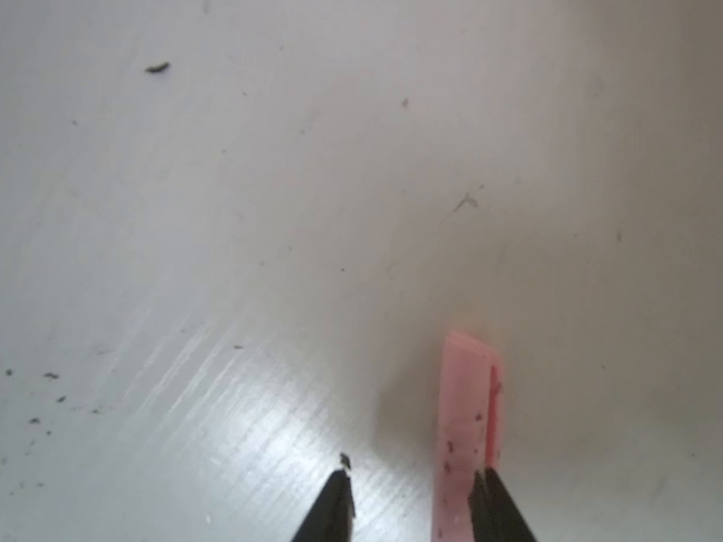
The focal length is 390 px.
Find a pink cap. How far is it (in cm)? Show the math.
Position in the image: (466, 399)
Opposite edges: (436, 450), (499, 453)
Size in pixels = sqrt((499 - 436)^2 + (453 - 450)^2) = 63 px
Physical size: about 1.8 cm
Depth = focal length * physical size / size in pixels = 390 * 1.8 / 63 = 11.1 cm
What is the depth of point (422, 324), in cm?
10.8
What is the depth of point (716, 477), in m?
0.113
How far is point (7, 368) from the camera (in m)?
0.108
